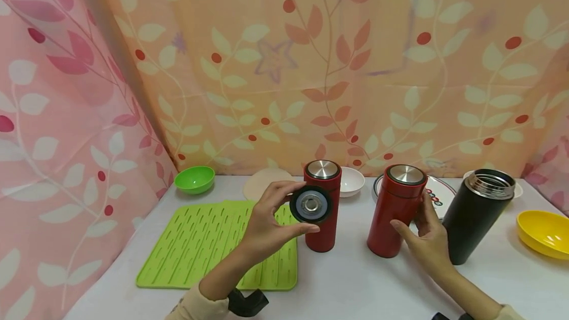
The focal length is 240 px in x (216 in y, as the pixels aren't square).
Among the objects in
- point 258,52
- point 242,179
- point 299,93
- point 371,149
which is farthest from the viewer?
point 242,179

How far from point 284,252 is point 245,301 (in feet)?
0.60

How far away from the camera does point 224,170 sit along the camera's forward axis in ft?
2.52

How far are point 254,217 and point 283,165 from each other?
42.0 cm

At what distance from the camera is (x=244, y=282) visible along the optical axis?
45.7 cm

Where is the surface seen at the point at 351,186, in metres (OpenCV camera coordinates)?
(0.198, 0.086, 0.700)

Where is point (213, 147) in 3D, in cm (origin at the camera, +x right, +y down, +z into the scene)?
(-20.9, -4.2, 69.6)

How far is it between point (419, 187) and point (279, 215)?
8.89 inches

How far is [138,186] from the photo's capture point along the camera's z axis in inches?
22.70

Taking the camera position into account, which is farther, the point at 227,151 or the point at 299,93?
the point at 227,151

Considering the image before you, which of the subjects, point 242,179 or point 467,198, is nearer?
point 467,198

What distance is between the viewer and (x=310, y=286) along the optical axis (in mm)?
449

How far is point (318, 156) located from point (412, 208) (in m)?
0.31

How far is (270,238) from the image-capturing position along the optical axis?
31.2 cm

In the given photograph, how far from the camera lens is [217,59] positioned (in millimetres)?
532

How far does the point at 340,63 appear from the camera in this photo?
0.52 meters

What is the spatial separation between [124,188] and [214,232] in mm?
233

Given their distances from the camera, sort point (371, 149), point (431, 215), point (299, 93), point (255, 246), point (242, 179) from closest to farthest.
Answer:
point (255, 246)
point (431, 215)
point (299, 93)
point (371, 149)
point (242, 179)

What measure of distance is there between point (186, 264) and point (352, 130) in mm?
521

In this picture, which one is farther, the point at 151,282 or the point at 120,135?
the point at 120,135

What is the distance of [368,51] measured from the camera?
1.638 feet

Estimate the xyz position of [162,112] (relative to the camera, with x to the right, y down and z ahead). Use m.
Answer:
(-0.322, -0.140, 0.617)

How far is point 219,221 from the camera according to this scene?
1.947 ft
